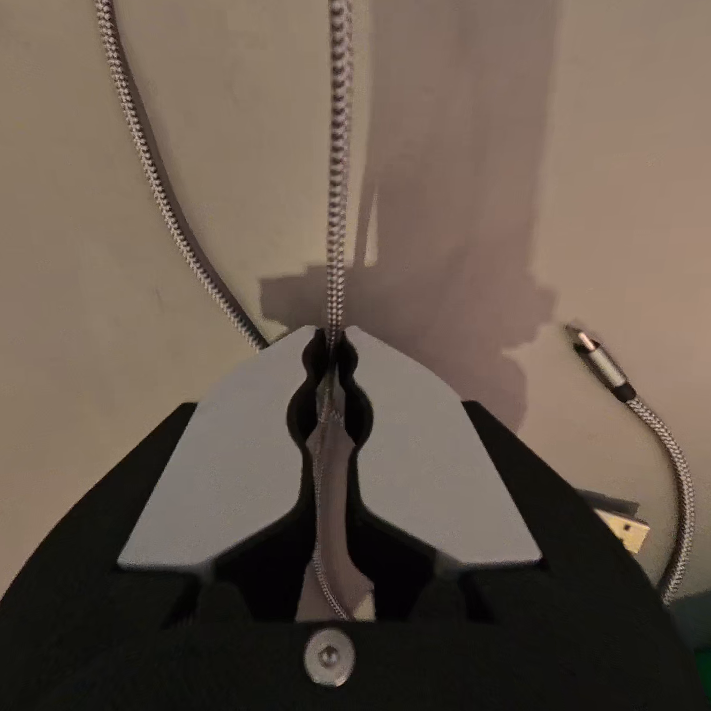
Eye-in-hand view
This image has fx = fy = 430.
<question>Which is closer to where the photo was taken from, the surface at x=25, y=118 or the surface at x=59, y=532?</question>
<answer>surface at x=59, y=532</answer>
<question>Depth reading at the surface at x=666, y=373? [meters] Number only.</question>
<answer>0.146</answer>
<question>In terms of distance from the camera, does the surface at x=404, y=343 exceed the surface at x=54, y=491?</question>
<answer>No.</answer>
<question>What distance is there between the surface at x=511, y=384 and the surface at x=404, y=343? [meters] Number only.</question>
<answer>0.040</answer>
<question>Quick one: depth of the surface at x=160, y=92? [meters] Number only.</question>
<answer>0.135</answer>
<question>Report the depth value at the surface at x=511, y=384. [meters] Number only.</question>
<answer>0.154</answer>
